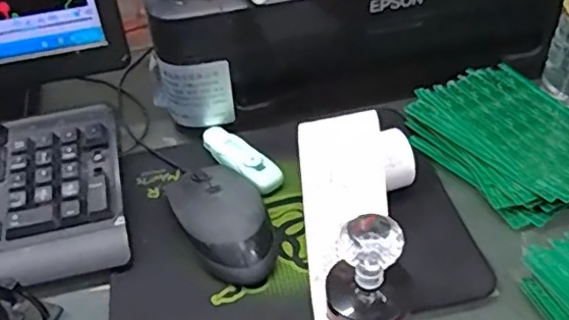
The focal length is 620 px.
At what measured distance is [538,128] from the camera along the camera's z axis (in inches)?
19.00

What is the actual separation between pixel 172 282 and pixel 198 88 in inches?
6.53

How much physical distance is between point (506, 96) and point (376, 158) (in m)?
0.156

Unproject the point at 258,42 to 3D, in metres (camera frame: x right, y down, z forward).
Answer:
(-0.021, -0.094, 0.499)

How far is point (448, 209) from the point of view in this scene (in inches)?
17.64

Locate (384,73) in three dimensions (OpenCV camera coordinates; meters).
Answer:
(0.087, -0.075, 0.547)

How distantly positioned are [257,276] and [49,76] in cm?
25.1

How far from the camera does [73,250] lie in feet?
1.414

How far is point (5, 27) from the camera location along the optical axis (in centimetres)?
48.3

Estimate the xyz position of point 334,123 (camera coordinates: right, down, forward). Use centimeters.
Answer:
(3.6, -2.6, 45.1)

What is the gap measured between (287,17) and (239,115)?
0.306ft

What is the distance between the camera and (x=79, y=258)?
16.92 inches

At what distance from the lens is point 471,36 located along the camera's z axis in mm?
539

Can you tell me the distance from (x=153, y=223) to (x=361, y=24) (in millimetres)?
232

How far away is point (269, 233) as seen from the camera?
0.420 metres

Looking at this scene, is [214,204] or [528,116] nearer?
[214,204]

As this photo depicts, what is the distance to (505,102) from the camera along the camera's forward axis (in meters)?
0.514

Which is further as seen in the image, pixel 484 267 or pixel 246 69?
pixel 246 69

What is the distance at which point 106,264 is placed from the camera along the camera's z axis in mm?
431

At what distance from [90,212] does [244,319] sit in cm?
13.7
